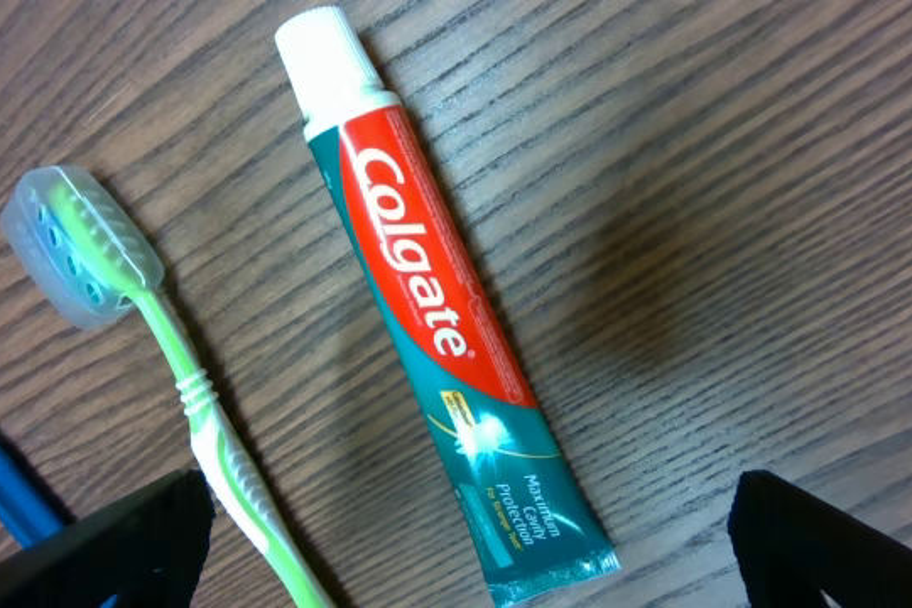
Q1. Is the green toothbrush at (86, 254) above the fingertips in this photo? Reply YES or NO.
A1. YES.

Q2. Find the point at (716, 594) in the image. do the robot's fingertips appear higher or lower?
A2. The robot's fingertips are higher in the image.

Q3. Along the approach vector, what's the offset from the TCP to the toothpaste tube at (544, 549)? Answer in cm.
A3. 2.5 cm along the approach axis.

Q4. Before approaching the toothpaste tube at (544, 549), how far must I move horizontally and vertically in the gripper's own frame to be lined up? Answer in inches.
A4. You'd move 0.8 in right and 1.6 in down.

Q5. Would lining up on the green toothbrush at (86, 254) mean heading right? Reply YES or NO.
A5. NO

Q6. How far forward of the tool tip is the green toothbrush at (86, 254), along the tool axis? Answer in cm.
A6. Approximately 4.9 cm.

